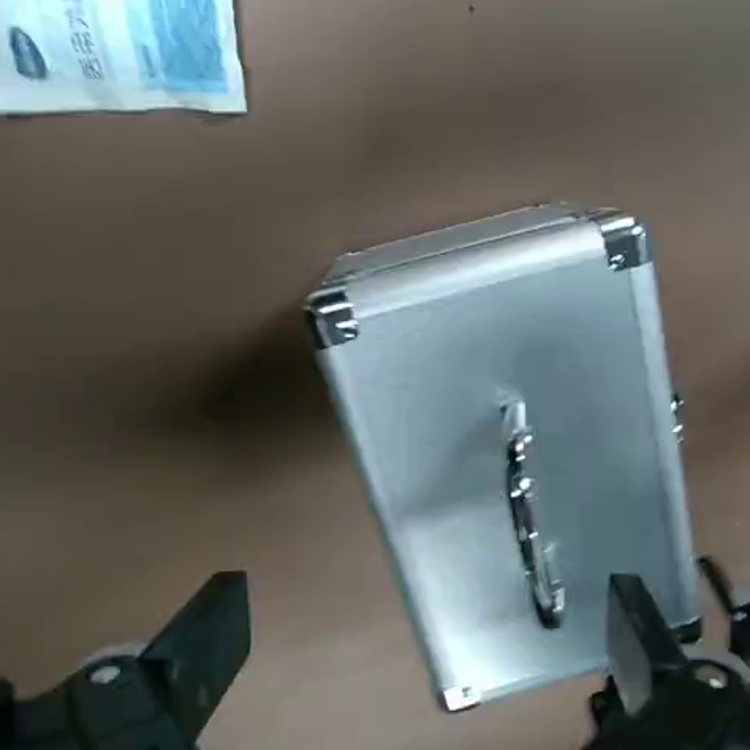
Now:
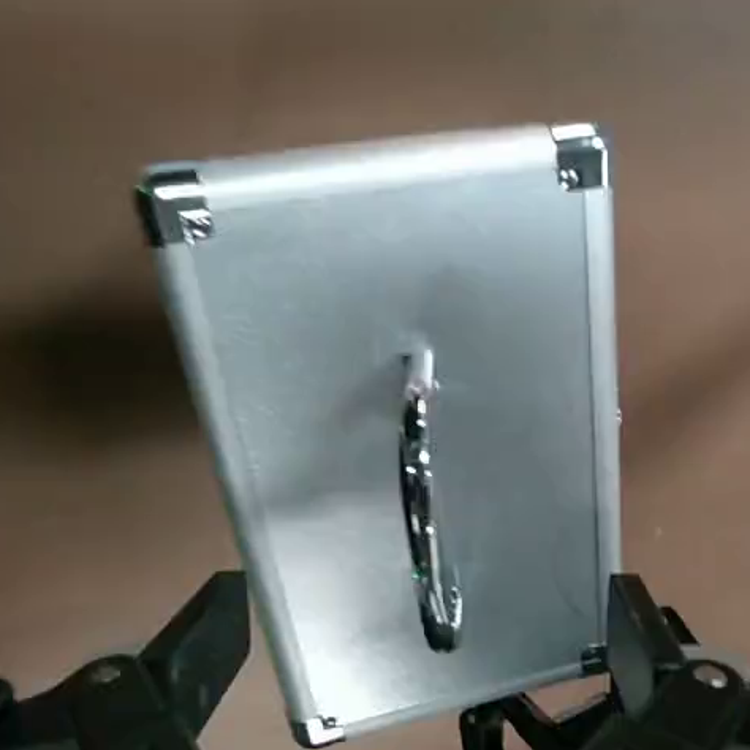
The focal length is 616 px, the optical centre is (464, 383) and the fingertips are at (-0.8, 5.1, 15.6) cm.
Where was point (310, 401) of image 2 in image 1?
[436, 444]
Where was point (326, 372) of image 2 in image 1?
[445, 422]
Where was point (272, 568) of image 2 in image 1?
[415, 571]
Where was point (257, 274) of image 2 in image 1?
[391, 358]
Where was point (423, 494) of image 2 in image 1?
[527, 511]
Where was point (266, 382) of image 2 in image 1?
[403, 433]
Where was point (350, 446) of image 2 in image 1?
[468, 474]
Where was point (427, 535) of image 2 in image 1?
[531, 542]
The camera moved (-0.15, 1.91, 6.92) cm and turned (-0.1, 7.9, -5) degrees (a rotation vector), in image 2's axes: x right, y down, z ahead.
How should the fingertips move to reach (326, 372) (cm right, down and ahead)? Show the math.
In image 1: (445, 422)
Lens distortion: small
With the camera's turn undone = (445, 422) rotated by (0.1, -7.9, 5) degrees = (356, 416)
Shift in y = 416 − 372 = 44 px
Pixels from centre = 416 − 383 = 33 px
Depth = (focal length × move down − pixels from centre × move ahead) / shift = (616 × 1.91 − 33 × 6.92) / 44 = (1176.56 − 228.36) / 44 = 948.2 / 44 = 21.6 cm
Right of the camera = (x − centre x) × depth / focal length = (326 − 464) × 21.6 / 616 = -4.8 cm
Down from the camera = (y − centre y) × depth / focal length = (372 − 383) × 21.6 / 616 = -0.4 cm
From the fingertips = (right, down, depth) − fingertips = (-4.8, -0.4, 21.6) − (-0.8, 5.1, 15.6) = (-4.0, -5.5, 6.0) cm
Between the fingers? no
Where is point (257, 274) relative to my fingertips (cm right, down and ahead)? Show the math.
In image 1: (391, 358)
Lens distortion: small
With the camera's turn undone = (391, 358) rotated by (0.1, -7.9, 5) degrees = (306, 346)
Shift in y = 346 − 274 = 72 px
Pixels from centre = 346 − 383 = -37 px
Depth = (focal length × move down − pixels from centre × move ahead) / shift = (616 × 1.91 − (-37) × 6.92) / 72 = (1176.56 − (-256.04)) / 72 = 1432.6 / 72 = 19.9 cm
Right of the camera = (x − centre x) × depth / focal length = (257 − 464) × 19.9 / 616 = -6.7 cm
Down from the camera = (y − centre y) × depth / focal length = (274 − 383) × 19.9 / 616 = -3.5 cm
From the fingertips = (right, down, depth) − fingertips = (-6.7, -3.5, 19.9) − (-0.8, 5.1, 15.6) = (-5.9, -8.6, 4.3) cm
Between the fingers? no
